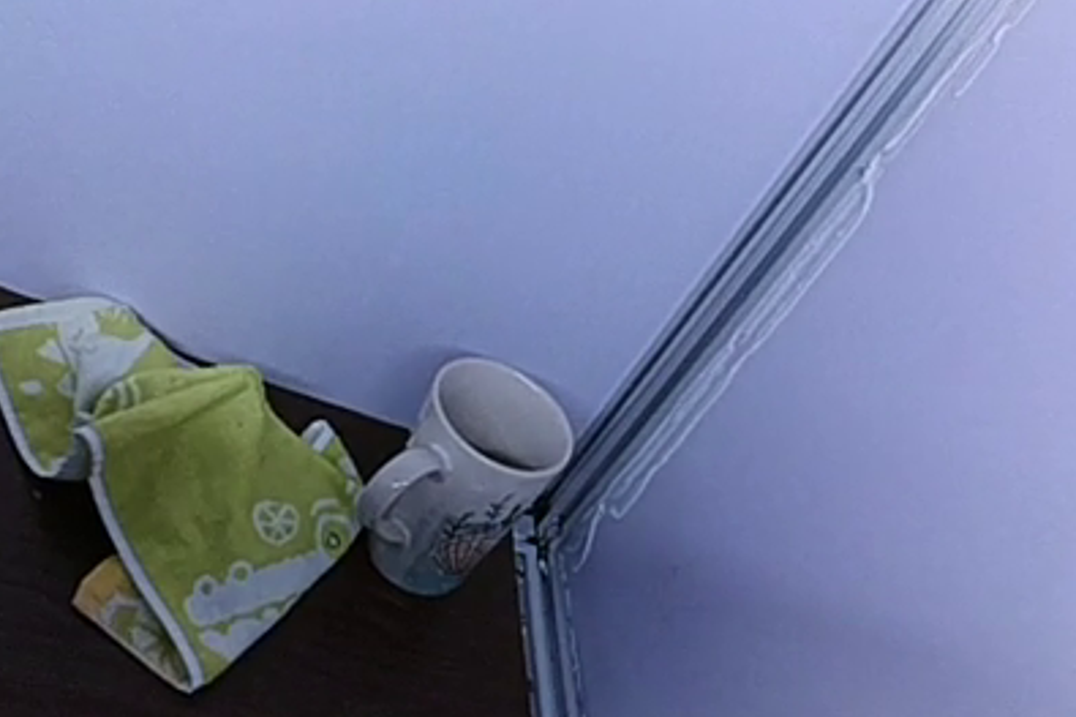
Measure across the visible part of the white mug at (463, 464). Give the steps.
Real span ≈ 15.6 cm
Endpoints: (377, 568), (532, 382)
Span in pixels = √((532 − 377)² + (568 − 382)²) = 242 px
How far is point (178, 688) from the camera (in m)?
0.431
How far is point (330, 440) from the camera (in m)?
0.591
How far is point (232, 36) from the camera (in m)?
0.476
